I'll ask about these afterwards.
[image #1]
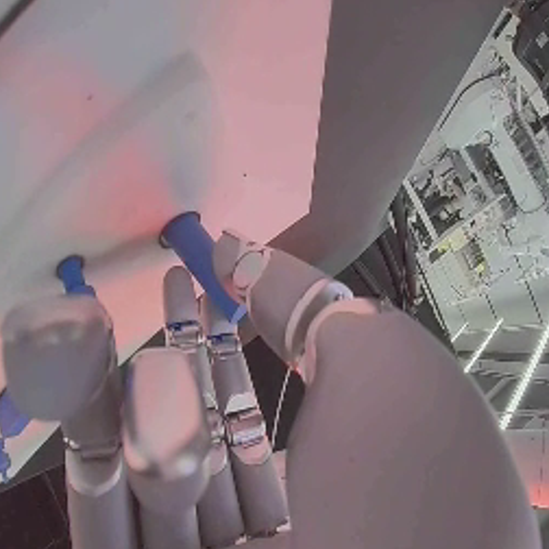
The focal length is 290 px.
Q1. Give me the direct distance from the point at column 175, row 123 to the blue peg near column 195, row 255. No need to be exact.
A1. It comes to 5 cm.

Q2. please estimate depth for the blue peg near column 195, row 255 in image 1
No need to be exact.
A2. Looks like 13 cm.

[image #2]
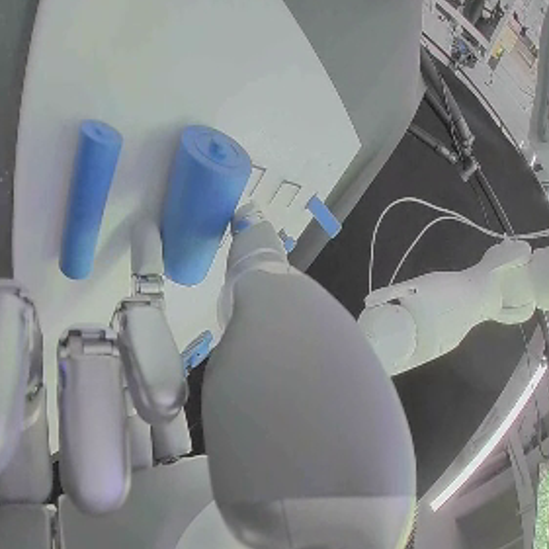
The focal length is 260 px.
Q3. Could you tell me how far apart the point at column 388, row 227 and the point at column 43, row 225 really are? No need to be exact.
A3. ~81 cm

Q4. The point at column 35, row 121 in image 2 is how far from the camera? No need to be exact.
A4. 5 cm, roughly.

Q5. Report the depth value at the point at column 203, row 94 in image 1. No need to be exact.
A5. Looks like 9 cm.

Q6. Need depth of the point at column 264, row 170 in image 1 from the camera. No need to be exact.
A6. Depth: 15 cm.

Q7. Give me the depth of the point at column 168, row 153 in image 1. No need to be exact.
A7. It's 10 cm away.

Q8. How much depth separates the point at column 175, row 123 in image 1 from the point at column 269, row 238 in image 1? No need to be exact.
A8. About 14 cm.

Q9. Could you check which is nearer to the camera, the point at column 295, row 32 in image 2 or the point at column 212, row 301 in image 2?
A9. It's the point at column 295, row 32 in image 2.

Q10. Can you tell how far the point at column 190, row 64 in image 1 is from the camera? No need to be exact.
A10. It's 8 cm away.

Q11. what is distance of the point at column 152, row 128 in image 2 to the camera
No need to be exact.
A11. About 9 cm from the camera.

